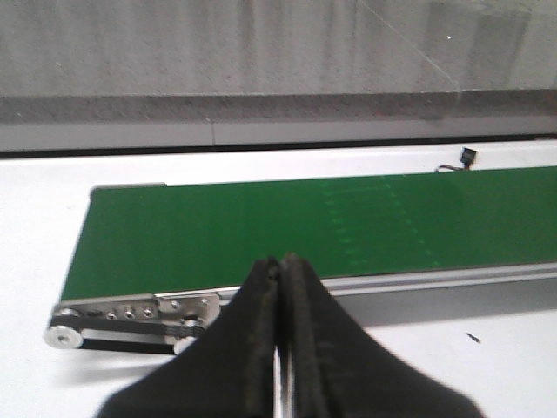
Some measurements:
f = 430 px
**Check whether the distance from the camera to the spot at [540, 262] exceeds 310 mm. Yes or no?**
yes

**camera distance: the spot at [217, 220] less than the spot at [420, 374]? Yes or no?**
no

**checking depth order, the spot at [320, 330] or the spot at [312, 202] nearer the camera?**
spot at [320, 330]

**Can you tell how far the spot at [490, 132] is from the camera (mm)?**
719

